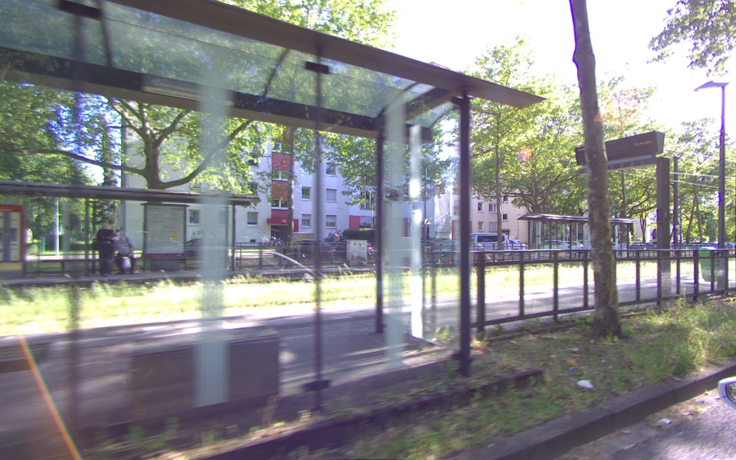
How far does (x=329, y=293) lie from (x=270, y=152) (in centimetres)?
3147

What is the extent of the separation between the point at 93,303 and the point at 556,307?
25.8 feet

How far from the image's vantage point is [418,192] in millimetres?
3865

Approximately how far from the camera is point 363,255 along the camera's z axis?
616 inches

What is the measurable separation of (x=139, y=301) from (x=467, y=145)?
7058 millimetres

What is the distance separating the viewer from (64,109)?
188 cm

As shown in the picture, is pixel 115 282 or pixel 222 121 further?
pixel 115 282

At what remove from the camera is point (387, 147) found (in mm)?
2870

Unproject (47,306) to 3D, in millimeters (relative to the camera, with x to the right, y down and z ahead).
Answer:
(-5678, 1240, 6628)

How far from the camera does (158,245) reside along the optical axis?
13063 mm

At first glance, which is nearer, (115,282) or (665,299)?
(665,299)

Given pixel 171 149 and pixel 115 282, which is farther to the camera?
pixel 171 149

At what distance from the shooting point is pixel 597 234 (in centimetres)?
477

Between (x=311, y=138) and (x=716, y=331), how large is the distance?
585 cm

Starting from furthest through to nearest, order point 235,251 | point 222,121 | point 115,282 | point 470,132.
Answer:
1. point 235,251
2. point 115,282
3. point 470,132
4. point 222,121

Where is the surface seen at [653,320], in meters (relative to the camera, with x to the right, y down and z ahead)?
(4.02, 1.20, 5.37)

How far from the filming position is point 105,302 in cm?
715

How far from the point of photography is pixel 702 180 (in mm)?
37442

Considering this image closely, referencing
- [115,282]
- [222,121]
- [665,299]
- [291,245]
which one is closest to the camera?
[222,121]

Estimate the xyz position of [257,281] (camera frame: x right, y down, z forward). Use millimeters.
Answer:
(-3319, 1362, 11077)

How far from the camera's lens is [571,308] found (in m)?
5.43

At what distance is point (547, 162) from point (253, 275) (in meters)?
29.9

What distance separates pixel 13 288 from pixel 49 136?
376 inches
